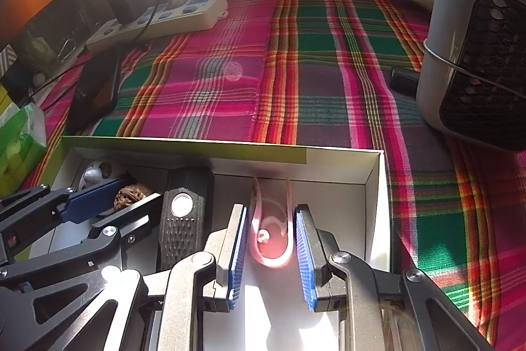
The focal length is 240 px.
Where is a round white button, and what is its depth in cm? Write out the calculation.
Position in the image: (183, 214)
Edges: (181, 192), (181, 217)
Span in pixels = 217 - 192 = 25 px
True span ≈ 1.3 cm
Depth = focal length * true span / span in pixels = 240 * 1.3 / 25 = 12.5 cm
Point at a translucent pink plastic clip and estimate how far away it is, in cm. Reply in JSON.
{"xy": [270, 238], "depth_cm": 11.3}
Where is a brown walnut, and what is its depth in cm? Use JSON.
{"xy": [132, 194], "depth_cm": 12.6}
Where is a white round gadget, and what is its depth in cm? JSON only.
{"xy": [94, 176], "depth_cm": 13.7}
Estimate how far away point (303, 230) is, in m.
0.098
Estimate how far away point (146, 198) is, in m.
0.120
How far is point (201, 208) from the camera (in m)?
0.118
